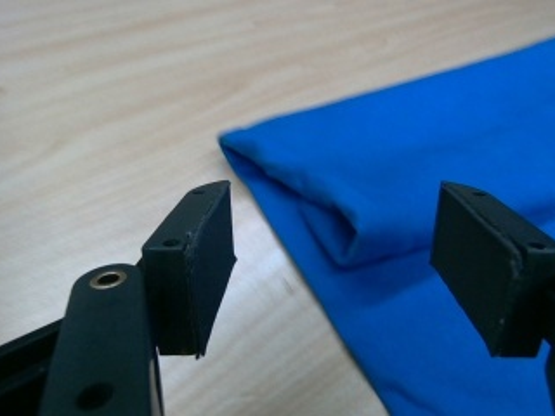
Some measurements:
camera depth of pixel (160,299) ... 8 cm.
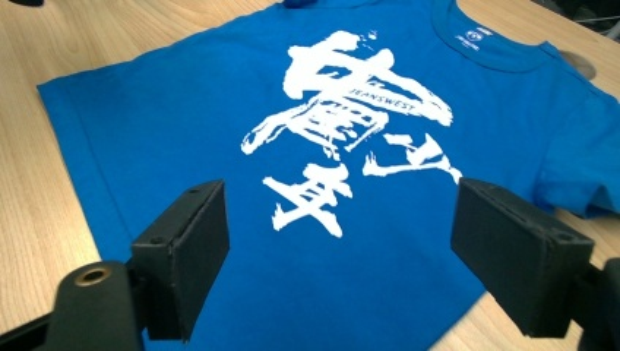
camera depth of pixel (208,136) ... 24 cm.
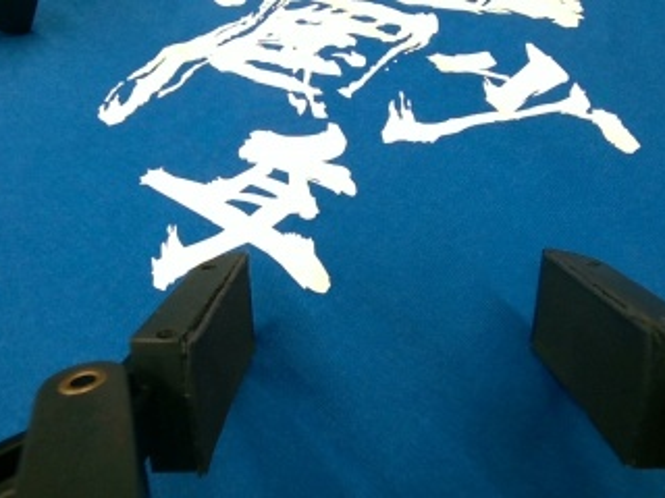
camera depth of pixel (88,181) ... 12 cm.
